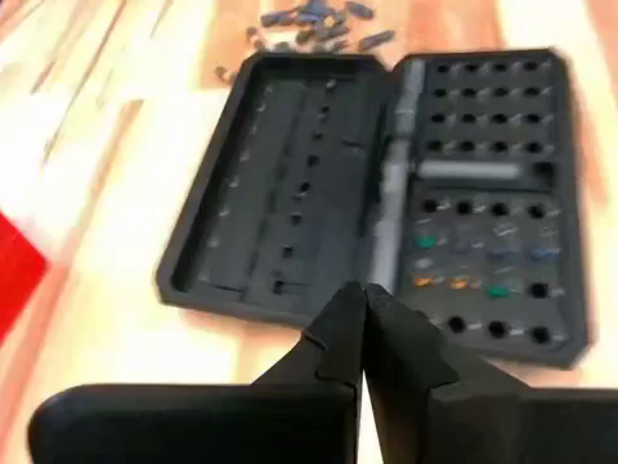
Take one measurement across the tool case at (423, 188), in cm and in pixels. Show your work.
Physical size: about 18.8 cm
Endpoints: (205, 154), (577, 212)
Size in pixels = sqrt((577 - 205)^2 + (212 - 154)^2) = 376 px
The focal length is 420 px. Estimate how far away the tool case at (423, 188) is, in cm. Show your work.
Distance = focal length * physical size / size in pixels = 420 * 18.8 / 376 = 21.0 cm
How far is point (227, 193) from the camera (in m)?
0.23
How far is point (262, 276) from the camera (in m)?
0.20
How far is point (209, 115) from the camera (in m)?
0.27
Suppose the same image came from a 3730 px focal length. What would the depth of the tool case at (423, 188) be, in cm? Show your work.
Distance = focal length * physical size / size in pixels = 3730 * 18.8 / 376 = 186.5 cm
